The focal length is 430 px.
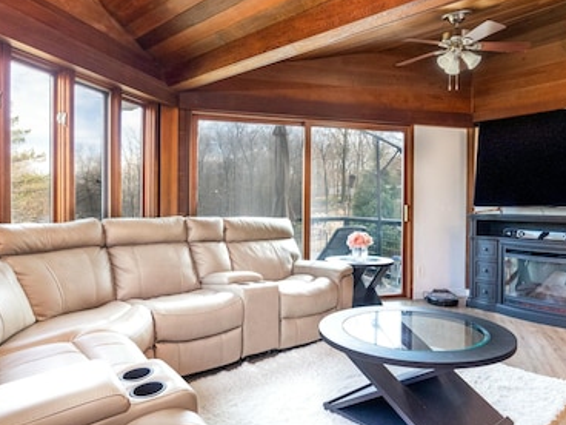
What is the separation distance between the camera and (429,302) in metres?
4.91

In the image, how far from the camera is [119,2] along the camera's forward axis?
3.41 meters

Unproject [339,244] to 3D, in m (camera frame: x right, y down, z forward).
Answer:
(0.69, 0.38, 5.11)

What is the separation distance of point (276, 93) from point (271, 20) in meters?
1.42

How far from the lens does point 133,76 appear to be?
3.82 meters

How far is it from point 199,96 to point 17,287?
8.21ft

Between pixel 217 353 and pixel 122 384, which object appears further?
pixel 217 353

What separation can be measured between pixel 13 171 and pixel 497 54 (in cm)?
505

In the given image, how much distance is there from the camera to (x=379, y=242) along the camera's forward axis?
205 inches

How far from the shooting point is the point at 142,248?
3541mm

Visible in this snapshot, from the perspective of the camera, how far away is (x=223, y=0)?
3100 mm

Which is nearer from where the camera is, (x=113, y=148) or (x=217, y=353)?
(x=217, y=353)

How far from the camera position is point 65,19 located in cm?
317

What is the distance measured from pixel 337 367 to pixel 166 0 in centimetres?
299

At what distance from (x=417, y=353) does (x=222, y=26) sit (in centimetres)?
279

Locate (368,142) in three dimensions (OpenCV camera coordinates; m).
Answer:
(1.05, -0.85, 5.11)

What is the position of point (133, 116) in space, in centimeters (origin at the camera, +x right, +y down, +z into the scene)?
(-142, -92, 415)

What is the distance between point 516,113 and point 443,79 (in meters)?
0.94

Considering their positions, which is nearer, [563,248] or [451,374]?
[451,374]

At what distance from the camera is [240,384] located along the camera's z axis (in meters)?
2.85

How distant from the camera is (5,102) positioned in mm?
2881

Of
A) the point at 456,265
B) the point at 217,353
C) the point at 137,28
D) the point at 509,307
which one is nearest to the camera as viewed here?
the point at 217,353

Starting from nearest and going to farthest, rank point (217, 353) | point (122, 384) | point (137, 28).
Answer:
point (122, 384) < point (217, 353) < point (137, 28)
